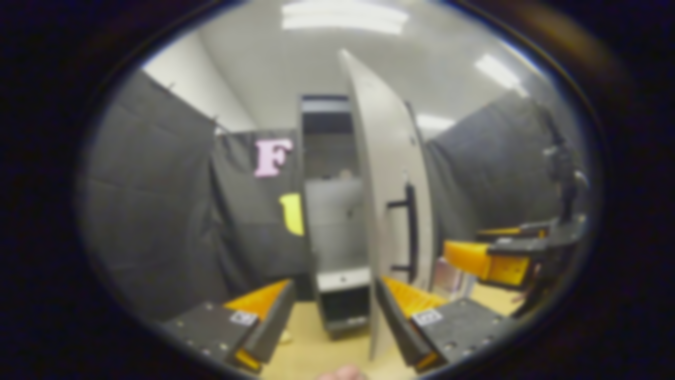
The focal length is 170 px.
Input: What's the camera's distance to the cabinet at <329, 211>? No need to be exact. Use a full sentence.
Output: The z-distance from the camera to the cabinet at <329, 211> is 63 centimetres.
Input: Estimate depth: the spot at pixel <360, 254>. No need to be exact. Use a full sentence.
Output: The range from the camera to the spot at pixel <360, 254> is 63 centimetres.
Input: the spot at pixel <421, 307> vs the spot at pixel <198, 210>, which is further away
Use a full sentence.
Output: Ranking the spot at pixel <421, 307> and the spot at pixel <198, 210> by depth, the farther comes out as the spot at pixel <198, 210>.
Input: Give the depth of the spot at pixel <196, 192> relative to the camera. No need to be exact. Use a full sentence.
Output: Along the camera's viewing axis, the spot at pixel <196, 192> is 66 centimetres out.
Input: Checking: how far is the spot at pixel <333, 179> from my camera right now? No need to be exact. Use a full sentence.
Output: The depth of the spot at pixel <333, 179> is 65 centimetres.
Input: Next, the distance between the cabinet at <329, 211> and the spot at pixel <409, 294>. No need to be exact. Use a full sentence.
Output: The real-world distance between the cabinet at <329, 211> and the spot at pixel <409, 294> is approximately 55 centimetres.
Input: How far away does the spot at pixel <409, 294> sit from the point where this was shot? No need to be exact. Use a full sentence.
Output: In this image, the depth of the spot at pixel <409, 294> is roughly 9 centimetres.
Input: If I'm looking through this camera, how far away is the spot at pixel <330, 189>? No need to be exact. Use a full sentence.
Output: The spot at pixel <330, 189> appears at a camera distance of 64 centimetres.
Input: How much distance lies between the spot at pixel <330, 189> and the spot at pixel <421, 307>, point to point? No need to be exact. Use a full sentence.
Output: distance from the spot at pixel <330, 189> to the spot at pixel <421, 307> is roughly 58 centimetres
